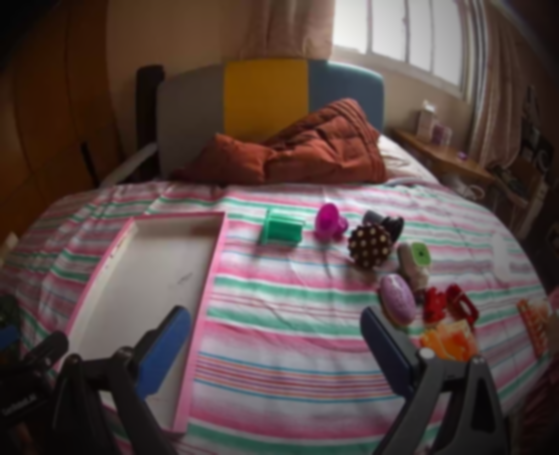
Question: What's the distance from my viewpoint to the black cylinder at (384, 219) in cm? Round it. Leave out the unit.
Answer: 31

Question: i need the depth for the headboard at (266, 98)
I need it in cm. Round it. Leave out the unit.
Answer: 79

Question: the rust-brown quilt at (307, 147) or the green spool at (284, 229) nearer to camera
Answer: green spool

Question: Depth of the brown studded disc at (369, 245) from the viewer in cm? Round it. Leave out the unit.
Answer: 28

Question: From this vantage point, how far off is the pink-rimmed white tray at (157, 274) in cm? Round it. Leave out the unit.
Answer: 27

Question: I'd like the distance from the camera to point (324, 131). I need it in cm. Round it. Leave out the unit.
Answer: 52

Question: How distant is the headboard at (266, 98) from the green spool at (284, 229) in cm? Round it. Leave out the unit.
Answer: 79

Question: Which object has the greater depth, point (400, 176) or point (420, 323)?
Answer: point (400, 176)

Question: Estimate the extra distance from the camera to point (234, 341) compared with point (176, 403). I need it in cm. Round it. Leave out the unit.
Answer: 6

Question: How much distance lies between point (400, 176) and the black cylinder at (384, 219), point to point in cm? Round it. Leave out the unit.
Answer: 33

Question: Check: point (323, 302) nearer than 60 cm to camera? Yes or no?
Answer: yes

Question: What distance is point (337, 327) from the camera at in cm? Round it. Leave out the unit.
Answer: 22

